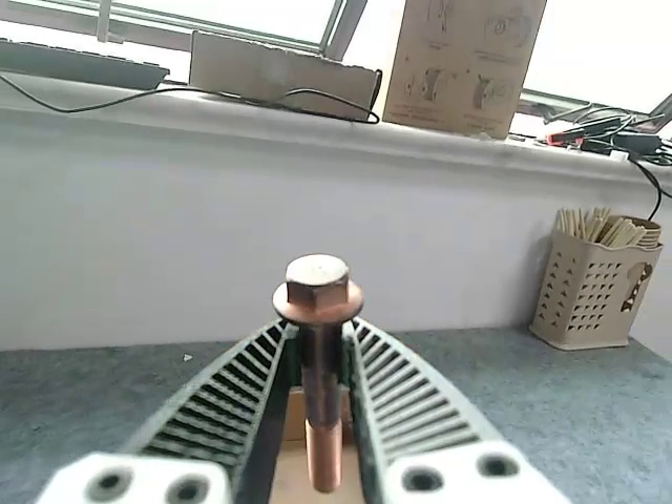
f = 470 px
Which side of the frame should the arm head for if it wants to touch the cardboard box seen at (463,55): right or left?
right
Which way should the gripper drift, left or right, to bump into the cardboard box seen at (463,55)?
right
